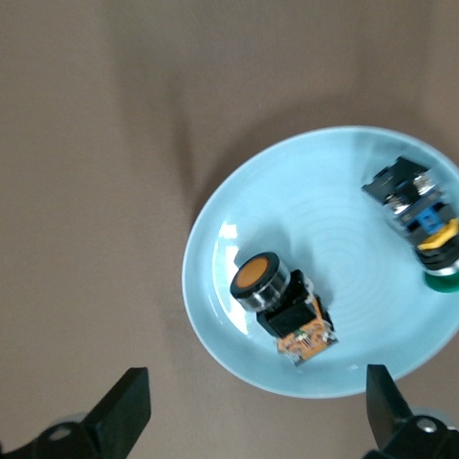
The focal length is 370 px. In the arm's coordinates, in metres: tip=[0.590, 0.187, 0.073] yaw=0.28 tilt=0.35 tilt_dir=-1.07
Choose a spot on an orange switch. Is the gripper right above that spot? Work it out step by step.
Orange switch: at (279, 308)
Where the gripper would land: (257, 307)
Offset right in the picture ≈ 0.013 m
Offset up in the picture ≈ -0.005 m
Picture right, in the arm's axes = (cos(yaw), sin(yaw)) = (cos(0.28), sin(0.28)) = (0.961, 0.276)
Picture up, in the arm's axes = (-sin(yaw), cos(yaw)) = (-0.276, 0.961)
Move = offset right × picture right + offset up × picture up = 0.013 × (0.961, 0.276) + (-0.005) × (-0.276, 0.961) = (0.014, -0.001) m
New position = tip + move = (0.590, 0.187) + (0.014, -0.001) = (0.604, 0.186) m
Distance to move = √(0.014² + (-0.001)²) = 0.014 m
Lined up (within 0.02 m)? 0.014 < 0.02, so yes
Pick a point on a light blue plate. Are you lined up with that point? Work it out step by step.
Light blue plate: at (357, 259)
Where the gripper would land: (257, 307)
Offset right in the picture ≈ 0.065 m
Offset up in the picture ≈ 0.008 m
Picture right, in the arm's axes = (cos(yaw), sin(yaw)) = (cos(0.28), sin(0.28)) = (0.961, 0.276)
Picture up, in the arm's axes = (-sin(yaw), cos(yaw)) = (-0.276, 0.961)
Move = offset right × picture right + offset up × picture up = 0.065 × (0.961, 0.276) + 0.008 × (-0.276, 0.961) = (0.060, 0.026) m
New position = tip + move = (0.590, 0.187) + (0.060, 0.026) = (0.650, 0.213) m
Distance to move = √(0.060² + 0.026²) = 0.065 m
Lined up (within 0.02 m)? 0.065 ≥ 0.02, so no
